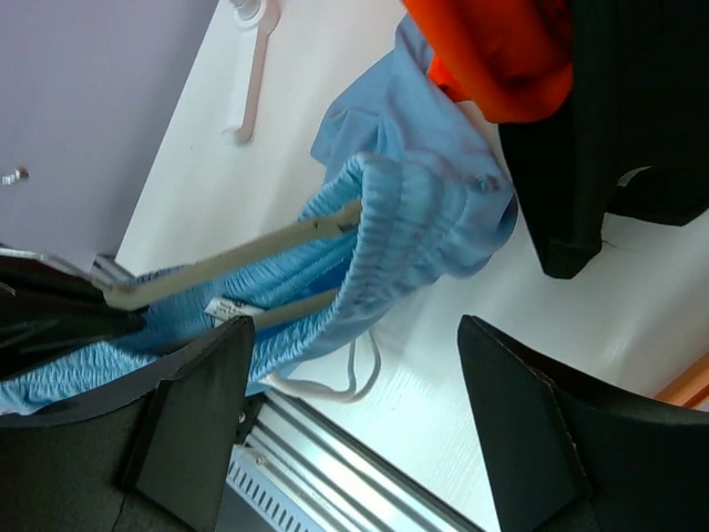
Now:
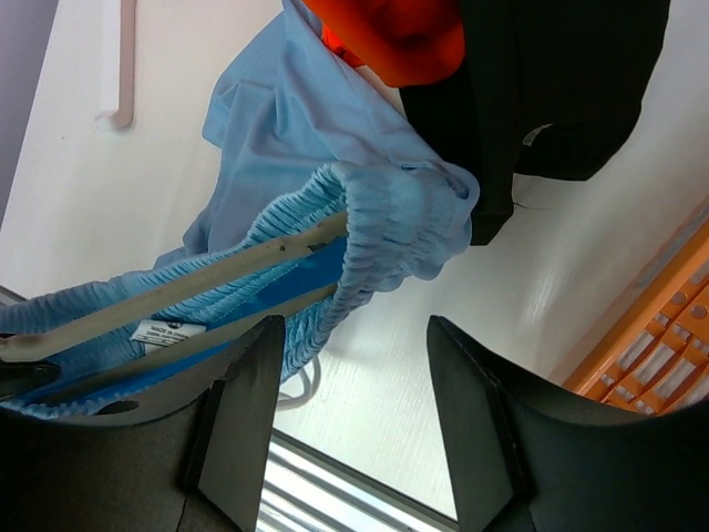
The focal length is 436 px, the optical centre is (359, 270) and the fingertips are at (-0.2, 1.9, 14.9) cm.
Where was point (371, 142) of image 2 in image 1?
[451, 159]
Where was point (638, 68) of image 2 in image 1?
out of view
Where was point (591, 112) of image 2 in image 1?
[692, 158]
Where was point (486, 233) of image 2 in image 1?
[571, 267]
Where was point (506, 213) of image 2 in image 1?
[592, 248]
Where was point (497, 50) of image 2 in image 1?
[603, 97]
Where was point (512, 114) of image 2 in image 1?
[609, 154]
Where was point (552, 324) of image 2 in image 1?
[633, 364]
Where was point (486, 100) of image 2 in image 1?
[586, 140]
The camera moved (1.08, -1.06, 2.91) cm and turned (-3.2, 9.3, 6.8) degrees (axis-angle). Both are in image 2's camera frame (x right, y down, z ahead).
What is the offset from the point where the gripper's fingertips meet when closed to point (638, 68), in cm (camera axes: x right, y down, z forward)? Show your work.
Match in image 1: out of view, so can't triangulate
Estimated depth ≈ 22.2 cm
Right of the camera ≈ 14.5 cm
Down from the camera ≈ -10.5 cm
Offset = (right, down, depth) - fingertips = (14.5, -10.5, 22.2) - (-0.2, 1.9, 14.9) = (14.7, -12.4, 7.3) cm
Would closing now pinch that exact spot? no
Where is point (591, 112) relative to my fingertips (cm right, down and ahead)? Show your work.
Match in image 1: (692, 158)
Lens distortion: small, but the shift is too small to rely on once the turn is undone
Estimated depth ≈ 23.9 cm
Right of the camera ≈ 12.9 cm
Down from the camera ≈ -8.8 cm
Offset = (right, down, depth) - fingertips = (12.9, -8.8, 23.9) - (-0.2, 1.9, 14.9) = (13.1, -10.7, 9.0) cm
Would closing now pinch that exact spot? no
